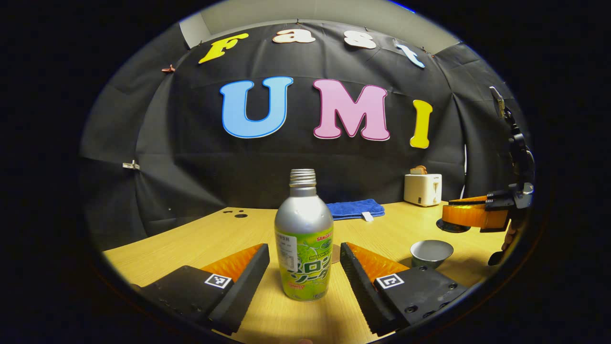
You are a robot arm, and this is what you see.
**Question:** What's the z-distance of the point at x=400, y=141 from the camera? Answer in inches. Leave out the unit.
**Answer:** 24.7

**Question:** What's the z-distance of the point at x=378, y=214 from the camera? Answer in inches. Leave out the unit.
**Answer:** 21.1

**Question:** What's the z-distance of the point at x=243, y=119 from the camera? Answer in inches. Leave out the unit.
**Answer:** 22.5

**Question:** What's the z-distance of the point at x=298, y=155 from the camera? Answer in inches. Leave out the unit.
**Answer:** 24.5

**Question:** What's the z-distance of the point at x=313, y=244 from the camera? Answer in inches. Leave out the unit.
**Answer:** 5.1

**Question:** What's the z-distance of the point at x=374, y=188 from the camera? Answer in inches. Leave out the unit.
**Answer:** 26.8

